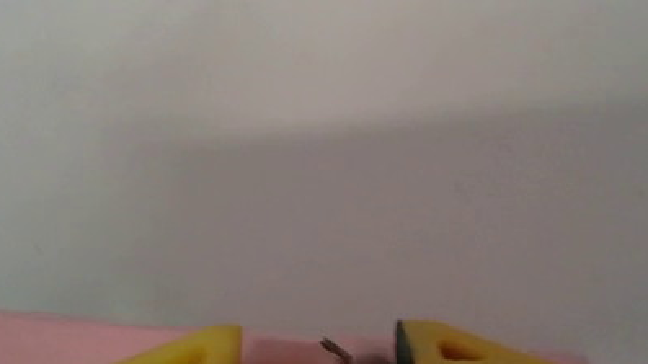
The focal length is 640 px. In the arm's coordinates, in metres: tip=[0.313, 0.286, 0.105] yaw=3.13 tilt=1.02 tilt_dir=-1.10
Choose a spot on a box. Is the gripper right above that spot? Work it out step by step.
Box: at (9, 338)
Spot straight below the gripper: (327, 358)
Gap right in the image: about -0.075 m
Gap up in the image: about 0.005 m
Image right, in the arm's axes = (cos(yaw), sin(yaw)) = (cos(3.13), sin(3.13)) = (-1.000, 0.012)
Image up, in the arm's axes = (-sin(yaw), cos(yaw)) = (-0.012, -1.000)
Move = gap right * image right + gap up * image up = -0.075 * (-1.000, 0.012) + 0.005 * (-0.012, -1.000) = (0.075, -0.006) m
New position = tip + move = (0.313, 0.286) + (0.075, -0.006) = (0.388, 0.280) m
Length of the move = sqrt(0.075^2 + (-0.006)^2) = 0.075 m
Lined up (within 0.02 m)? 0.075 >= 0.02, so no
